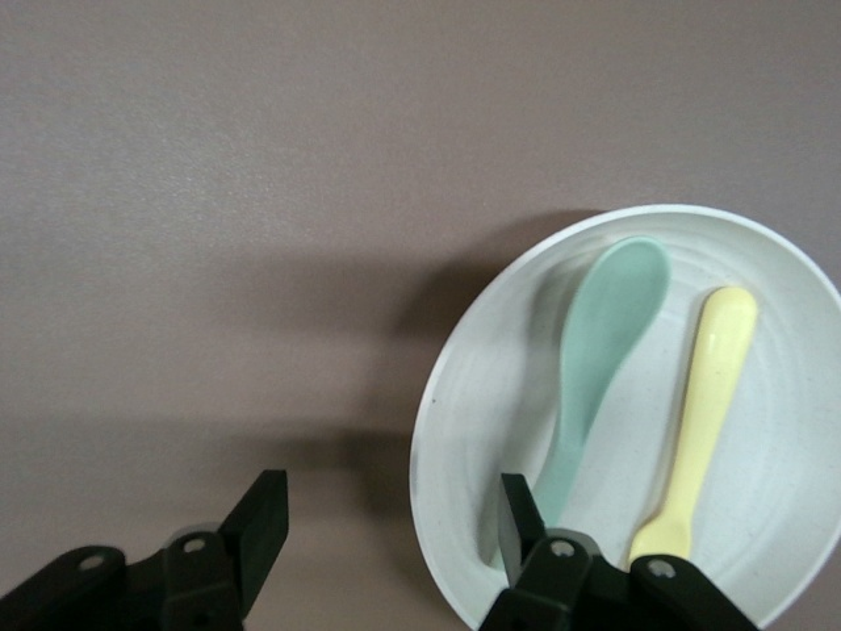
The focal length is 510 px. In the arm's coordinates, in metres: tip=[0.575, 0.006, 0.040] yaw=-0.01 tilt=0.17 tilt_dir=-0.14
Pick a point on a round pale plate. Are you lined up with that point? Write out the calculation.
Round pale plate: pixel (769, 506)
Where the gripper would land: (380, 459)
Error right in the image ≈ 0.182 m
Error up in the image ≈ -0.037 m
Image right, in the arm's axes = (cos(yaw), sin(yaw)) = (cos(-0.01), sin(-0.01)) = (1.000, -0.010)
Image up, in the arm's axes = (-sin(yaw), cos(yaw)) = (0.010, 1.000)
Move = error right · image right + error up · image up = 0.182 · (1.000, -0.010) + (-0.037) · (0.010, 1.000) = (0.182, -0.039) m
New position = tip + move = (0.575, 0.006) + (0.182, -0.039) = (0.757, -0.033) m
Length of the move = √(0.182² + (-0.039)²) = 0.186 m
Lined up (within 0.02 m)? 0.186 ≥ 0.02, so no
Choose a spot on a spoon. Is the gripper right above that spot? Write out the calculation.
Spoon: pixel (728, 316)
Where the gripper would land: (380, 459)
Error right in the image ≈ 0.149 m
Error up in the image ≈ 0.055 m
Image right, in the arm's axes = (cos(yaw), sin(yaw)) = (cos(-0.01), sin(-0.01)) = (1.000, -0.010)
Image up, in the arm's axes = (-sin(yaw), cos(yaw)) = (0.010, 1.000)
Move = error right · image right + error up · image up = 0.149 · (1.000, -0.010) + 0.055 · (0.010, 1.000) = (0.150, 0.054) m
New position = tip + move = (0.575, 0.006) + (0.150, 0.054) = (0.725, 0.060) m
Length of the move = √(0.150² + 0.054²) = 0.159 m
Lined up (within 0.02 m)? 0.159 ≥ 0.02, so no
